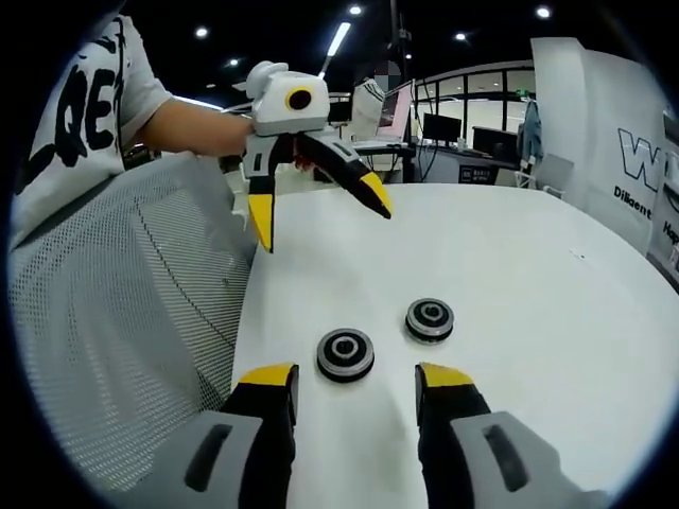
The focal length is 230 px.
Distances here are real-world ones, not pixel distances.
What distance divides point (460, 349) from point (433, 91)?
503.7cm

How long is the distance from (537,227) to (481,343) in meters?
0.411

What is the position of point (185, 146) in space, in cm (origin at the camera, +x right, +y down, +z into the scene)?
(-23.8, -16.4, 22.8)

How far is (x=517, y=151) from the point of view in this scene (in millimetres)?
1707

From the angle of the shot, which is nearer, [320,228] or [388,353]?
[388,353]

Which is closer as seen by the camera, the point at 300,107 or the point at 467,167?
the point at 300,107

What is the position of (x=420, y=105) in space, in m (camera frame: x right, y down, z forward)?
(1.510, -3.312, 3.786)

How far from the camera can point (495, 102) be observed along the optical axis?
7.533 ft

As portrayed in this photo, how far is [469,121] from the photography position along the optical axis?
9.662 feet

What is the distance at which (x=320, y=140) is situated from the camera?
0.660ft

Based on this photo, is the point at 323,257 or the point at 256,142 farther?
the point at 323,257

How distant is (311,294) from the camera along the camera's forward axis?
0.236m

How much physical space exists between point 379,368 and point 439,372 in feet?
0.259

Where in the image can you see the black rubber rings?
[321, 356]

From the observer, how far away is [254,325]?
19.8 cm

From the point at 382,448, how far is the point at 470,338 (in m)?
0.121

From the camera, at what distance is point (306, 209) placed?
1.540 ft

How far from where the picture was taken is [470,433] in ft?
0.146
